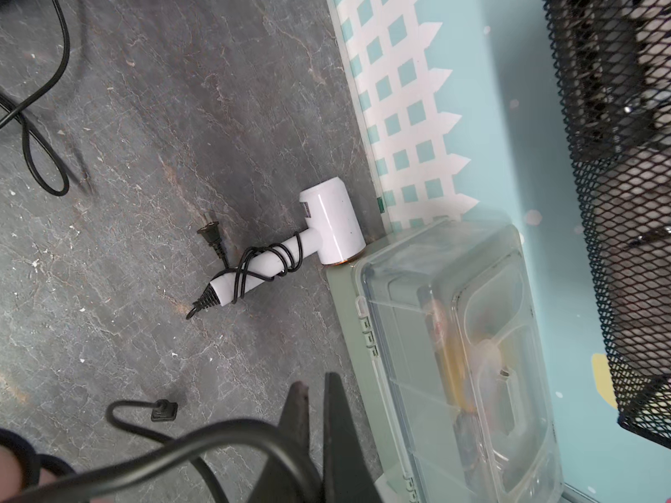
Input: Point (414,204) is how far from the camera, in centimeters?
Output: Roughly 53.5 cm from the viewpoint.
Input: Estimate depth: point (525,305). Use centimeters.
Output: It's 39.6 cm away.
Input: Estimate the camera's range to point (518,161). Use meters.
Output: Estimated at 0.391 m.
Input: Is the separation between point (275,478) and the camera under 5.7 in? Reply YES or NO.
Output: YES
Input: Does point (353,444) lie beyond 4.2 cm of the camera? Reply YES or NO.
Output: YES
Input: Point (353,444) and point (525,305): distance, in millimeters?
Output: Roughly 406 mm.
